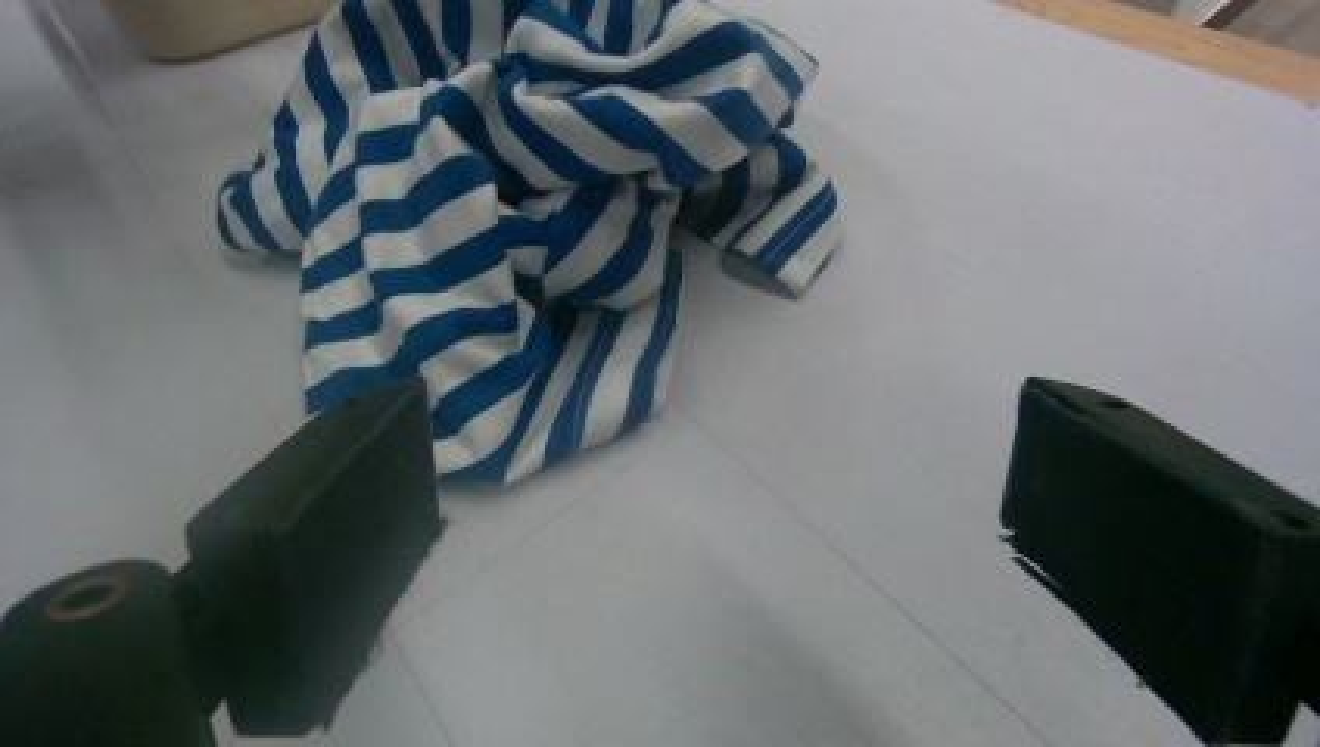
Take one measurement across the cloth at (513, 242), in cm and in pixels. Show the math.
Physical size ≈ 21.5 cm
Edges: (225, 242), (835, 242)
Apparent size = 835 - 225 = 610 px
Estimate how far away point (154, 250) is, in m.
0.255
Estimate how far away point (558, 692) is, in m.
0.145
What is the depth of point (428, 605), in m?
0.159
